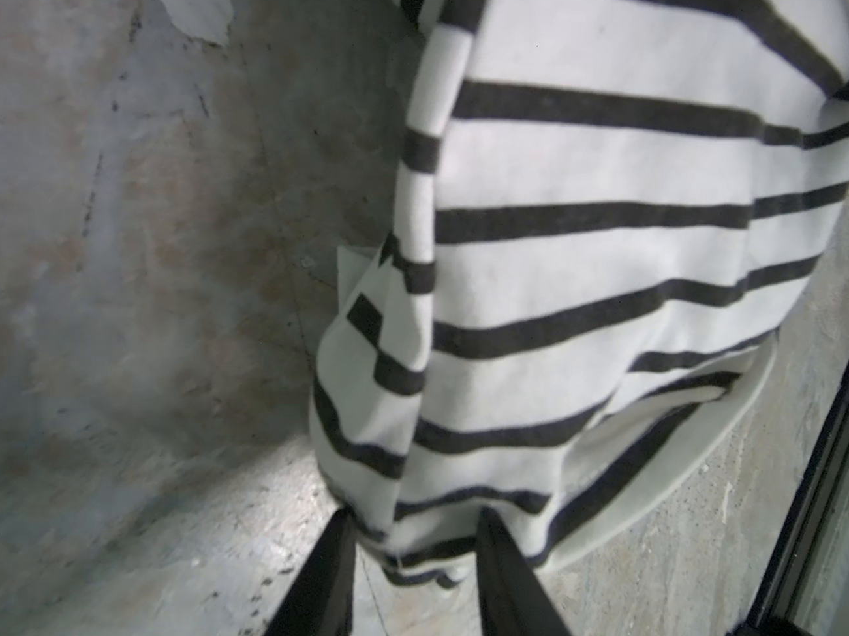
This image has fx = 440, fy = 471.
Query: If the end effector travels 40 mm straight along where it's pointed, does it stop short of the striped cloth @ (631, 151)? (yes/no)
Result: no
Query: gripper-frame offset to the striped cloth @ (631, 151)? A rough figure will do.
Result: right by 0.04 m, up by 0.07 m, forward by 0.02 m
